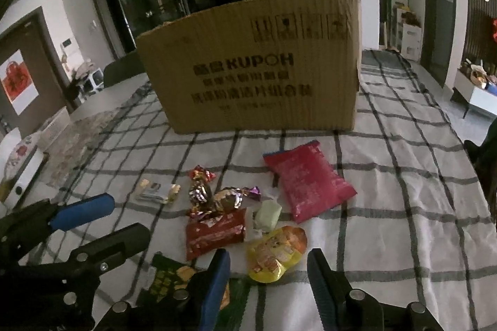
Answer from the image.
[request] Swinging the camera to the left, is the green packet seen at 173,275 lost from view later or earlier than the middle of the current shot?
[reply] Later.
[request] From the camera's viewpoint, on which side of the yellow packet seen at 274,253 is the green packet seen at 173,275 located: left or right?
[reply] Left.
